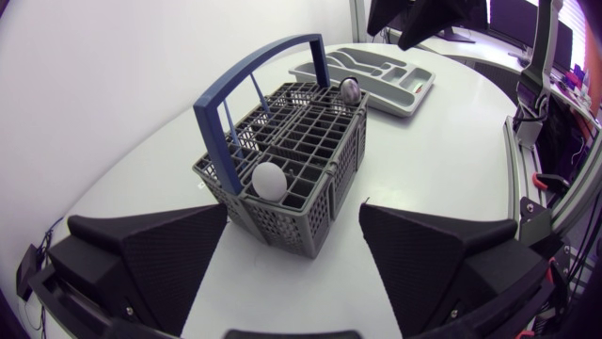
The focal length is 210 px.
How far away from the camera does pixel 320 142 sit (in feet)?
0.72

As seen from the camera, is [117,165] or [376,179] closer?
[376,179]

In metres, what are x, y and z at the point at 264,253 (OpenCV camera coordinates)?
(-0.036, 0.133, 0.259)

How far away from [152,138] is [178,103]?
0.503 ft

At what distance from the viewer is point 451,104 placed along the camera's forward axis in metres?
0.43

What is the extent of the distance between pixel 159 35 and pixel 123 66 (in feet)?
0.48

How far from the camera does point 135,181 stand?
0.42 meters

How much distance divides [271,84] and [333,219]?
52.0 cm

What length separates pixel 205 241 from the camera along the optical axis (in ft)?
0.26

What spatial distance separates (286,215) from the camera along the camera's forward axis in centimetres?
16.7

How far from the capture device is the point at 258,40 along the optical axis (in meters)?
0.79

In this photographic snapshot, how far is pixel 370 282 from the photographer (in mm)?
206

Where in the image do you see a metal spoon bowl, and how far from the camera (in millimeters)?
(350,89), 258 millimeters

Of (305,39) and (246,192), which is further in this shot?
(305,39)

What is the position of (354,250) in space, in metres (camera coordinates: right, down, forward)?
(0.078, 0.122, 0.243)

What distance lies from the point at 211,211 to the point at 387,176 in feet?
0.97

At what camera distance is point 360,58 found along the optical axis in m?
0.67

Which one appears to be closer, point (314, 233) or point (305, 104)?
point (314, 233)
